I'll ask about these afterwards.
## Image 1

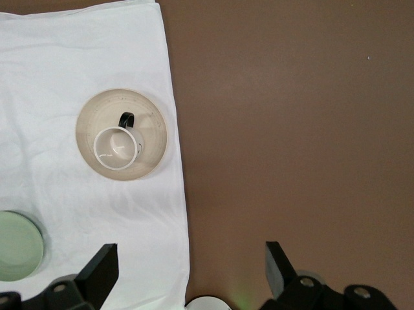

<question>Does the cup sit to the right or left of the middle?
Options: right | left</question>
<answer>left</answer>
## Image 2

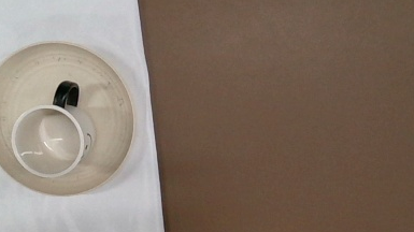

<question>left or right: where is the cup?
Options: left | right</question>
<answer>left</answer>
